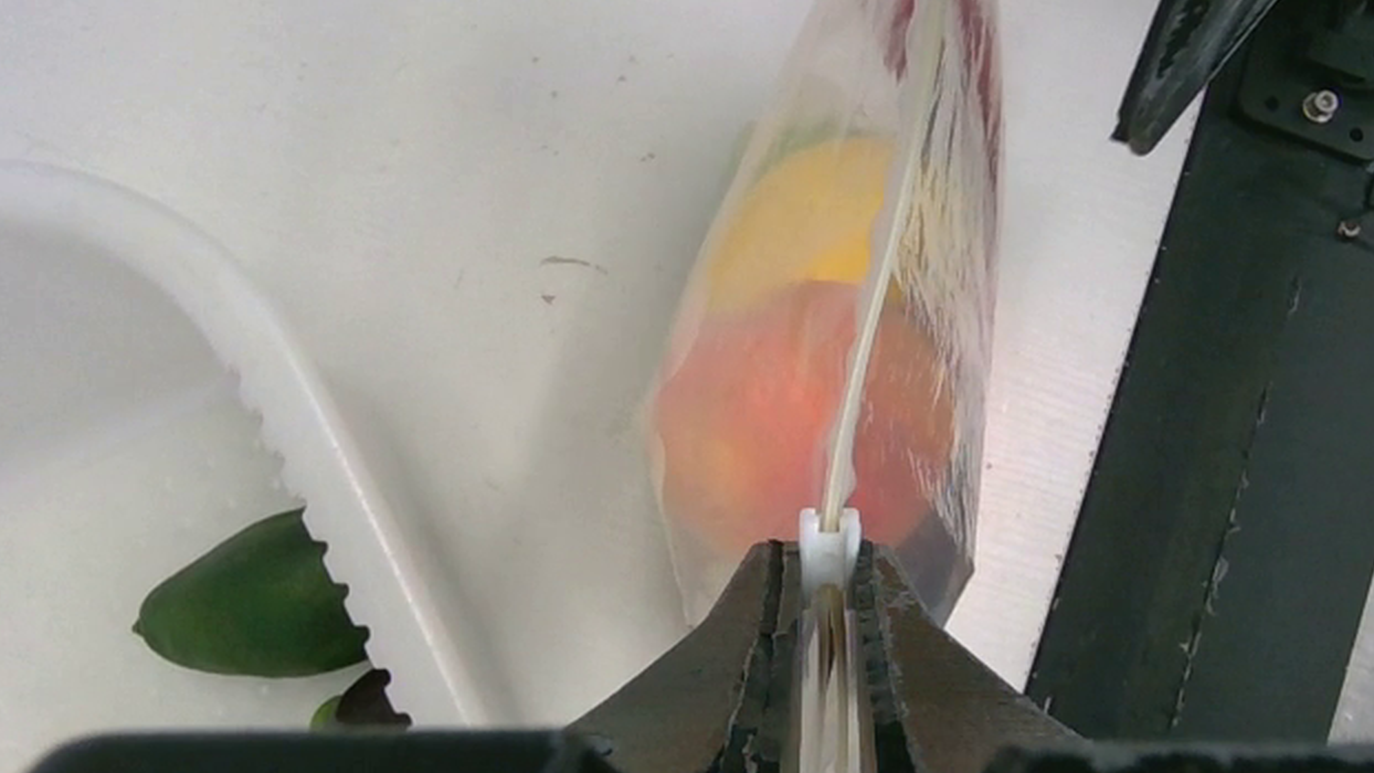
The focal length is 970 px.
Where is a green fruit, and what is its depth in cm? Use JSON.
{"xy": [241, 617], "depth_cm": 32.3}
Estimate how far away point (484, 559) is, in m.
0.380
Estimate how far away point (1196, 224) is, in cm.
40.9
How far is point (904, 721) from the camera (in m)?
0.080
